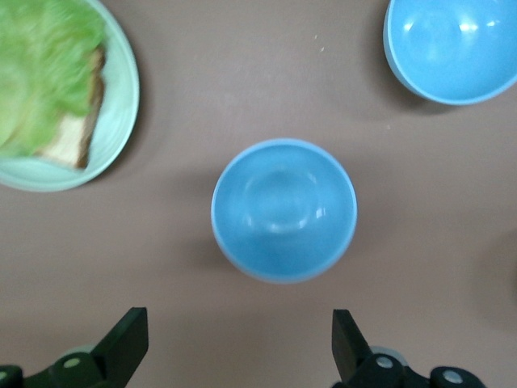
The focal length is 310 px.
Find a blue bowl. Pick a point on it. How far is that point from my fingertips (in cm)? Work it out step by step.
Where the fingertips would meet: pixel (241, 315), depth ≈ 16.4 cm
Blue bowl: pixel (284, 204), depth ≈ 32.5 cm
Forward = object depth − fingertip depth = 32.5 − 16.4 = 16.1 cm
Right of the fingertips ≈ 3.5 cm
Down from the fingertips ≈ -5.5 cm
Straight-line distance = √(forward² + right² + down²) = √(16.1² + 3.5² + (-5.5)²) = 17.4 cm
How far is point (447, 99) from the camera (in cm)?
27.4
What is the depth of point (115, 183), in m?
0.333
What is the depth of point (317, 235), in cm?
32.0
